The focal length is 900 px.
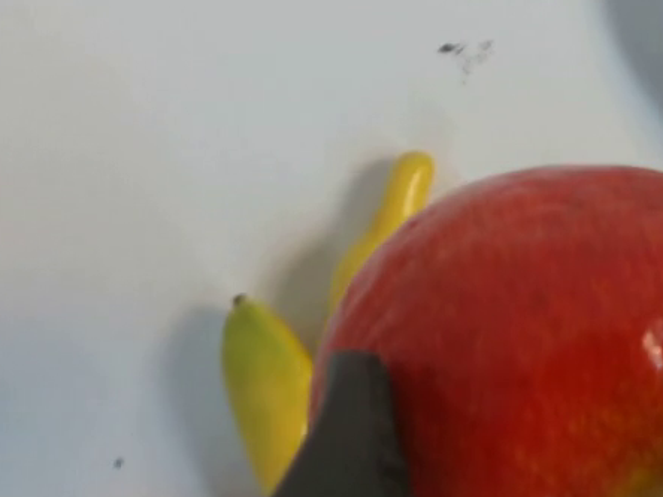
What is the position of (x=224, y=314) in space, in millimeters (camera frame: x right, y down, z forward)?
(-37, 23, 310)

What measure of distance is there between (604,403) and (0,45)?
266 mm

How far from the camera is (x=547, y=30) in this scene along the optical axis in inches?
11.40

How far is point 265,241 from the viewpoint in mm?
306

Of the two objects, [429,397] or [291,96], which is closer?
[429,397]

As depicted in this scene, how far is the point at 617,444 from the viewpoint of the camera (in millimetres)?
103

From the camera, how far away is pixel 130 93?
1.001 feet

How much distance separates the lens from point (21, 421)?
1.056ft

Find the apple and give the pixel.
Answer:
[569,341]

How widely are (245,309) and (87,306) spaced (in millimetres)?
64

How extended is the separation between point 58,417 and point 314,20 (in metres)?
0.165

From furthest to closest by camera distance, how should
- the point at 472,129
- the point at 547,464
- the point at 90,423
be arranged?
the point at 90,423 > the point at 472,129 > the point at 547,464

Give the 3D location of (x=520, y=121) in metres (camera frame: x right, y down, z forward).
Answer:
(0.061, -0.041, 0.294)

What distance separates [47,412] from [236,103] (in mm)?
130

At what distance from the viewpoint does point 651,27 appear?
0.940 ft

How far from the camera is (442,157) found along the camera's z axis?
0.297 meters

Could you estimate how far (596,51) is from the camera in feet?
0.948
